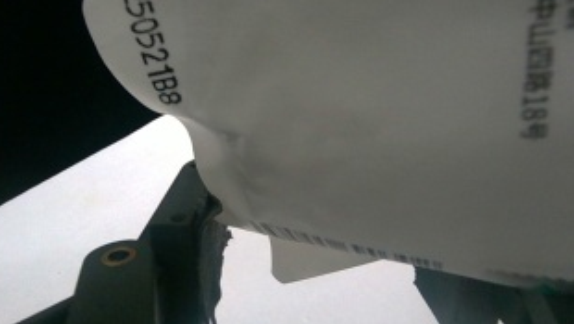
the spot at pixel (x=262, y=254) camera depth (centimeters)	26
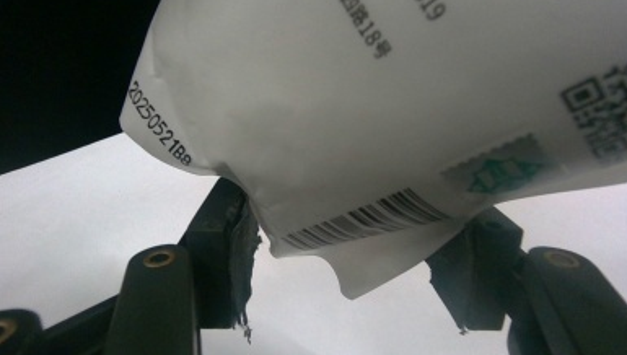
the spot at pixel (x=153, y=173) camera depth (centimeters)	30
